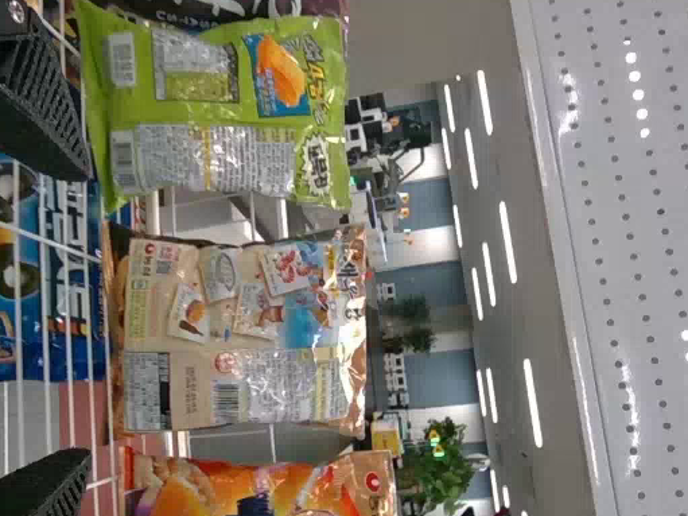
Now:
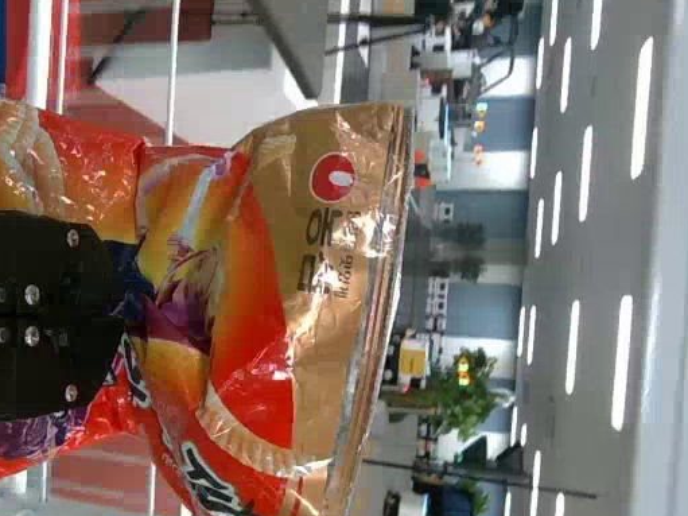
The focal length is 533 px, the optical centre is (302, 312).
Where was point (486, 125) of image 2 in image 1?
[411, 210]
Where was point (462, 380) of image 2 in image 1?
[437, 453]
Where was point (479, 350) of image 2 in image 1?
[447, 419]
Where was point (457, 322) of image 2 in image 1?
[419, 394]
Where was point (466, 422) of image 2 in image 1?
[449, 495]
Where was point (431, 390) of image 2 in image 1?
[409, 467]
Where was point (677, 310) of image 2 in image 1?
[611, 477]
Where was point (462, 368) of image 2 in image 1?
[434, 441]
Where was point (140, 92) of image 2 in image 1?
hidden
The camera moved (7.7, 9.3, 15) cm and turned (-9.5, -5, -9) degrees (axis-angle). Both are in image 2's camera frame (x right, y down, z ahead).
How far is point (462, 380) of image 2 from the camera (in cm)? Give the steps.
Match in image 1: (437, 453)
Lens distortion: small
With the camera's turn undone = (437, 453) rotated by (9.5, 5, 9) degrees = (465, 387)
Shift in y = 387 - 380 = 7 px, too small to triangulate
Estimated depth ~ 659.9 cm
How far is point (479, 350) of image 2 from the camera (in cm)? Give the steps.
Match in image 1: (447, 419)
Lens distortion: small
With the camera's turn undone = (447, 419) rotated by (9.5, 5, 9) degrees = (482, 356)
Shift in y = 356 - 350 = 6 px, too small to triangulate
Estimated depth ~ 657.4 cm
